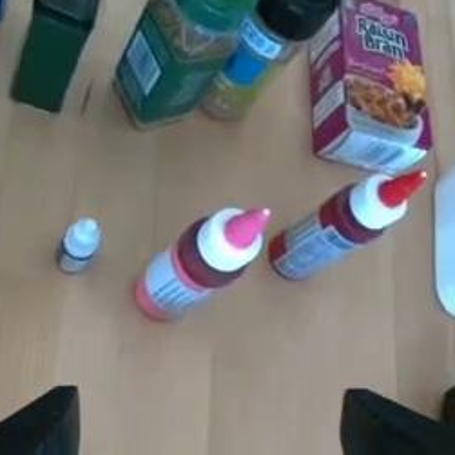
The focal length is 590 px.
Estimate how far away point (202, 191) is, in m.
0.39
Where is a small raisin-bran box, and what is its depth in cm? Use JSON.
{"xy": [368, 82], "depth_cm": 41.2}
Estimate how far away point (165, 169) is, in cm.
38.2
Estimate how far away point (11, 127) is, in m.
0.35
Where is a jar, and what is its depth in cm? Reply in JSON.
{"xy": [187, 33], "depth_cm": 30.5}
